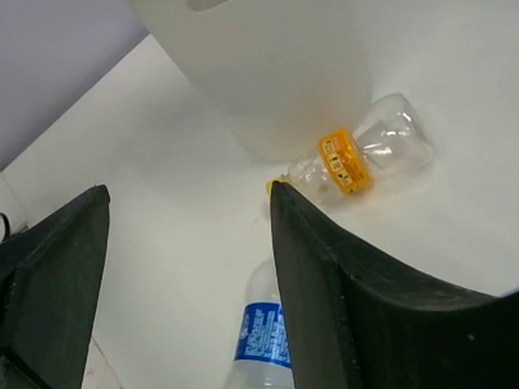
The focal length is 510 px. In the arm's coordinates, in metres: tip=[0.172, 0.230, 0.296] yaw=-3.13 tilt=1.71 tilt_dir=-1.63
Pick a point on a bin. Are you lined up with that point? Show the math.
Bin: at (269, 24)
Where the gripper would land if lowered straight down: below the image
Offset right in the image ~ 0.011 m
Offset up in the image ~ 0.243 m
Image right, in the arm's axes = (cos(yaw), sin(yaw)) = (cos(-3.13), sin(-3.13)) = (-1.000, -0.012)
Image up, in the arm's axes = (-sin(yaw), cos(yaw)) = (0.012, -1.000)
Move = offset right * image right + offset up * image up = 0.011 * (-1.000, -0.012) + 0.243 * (0.012, -1.000) = (-0.008, -0.243) m
Goal = tip + move = (0.172, 0.230) + (-0.008, -0.243) = (0.164, -0.013) m
Distance to move = sqrt((-0.008)**2 + (-0.243)**2) = 0.243 m
Lined up (within 0.02 m)? 0.243 >= 0.02, so no
